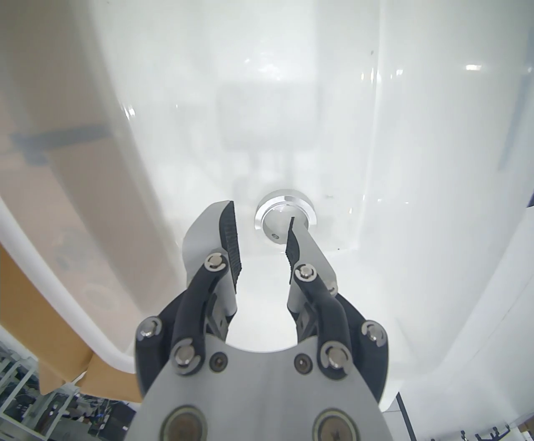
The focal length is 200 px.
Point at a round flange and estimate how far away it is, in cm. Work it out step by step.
Pixel: (275, 210)
Opposite edges: (258, 230), (308, 199)
Apparent size = √((308 - 258)² + (230 - 199)²) = 59 px
True size ≈ 4.6 cm
Depth = focal length × true size / apparent size = 200 × 4.6 / 59 = 15.6 cm
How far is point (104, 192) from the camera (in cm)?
12.5
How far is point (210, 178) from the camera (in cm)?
15.6
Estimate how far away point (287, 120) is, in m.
0.133
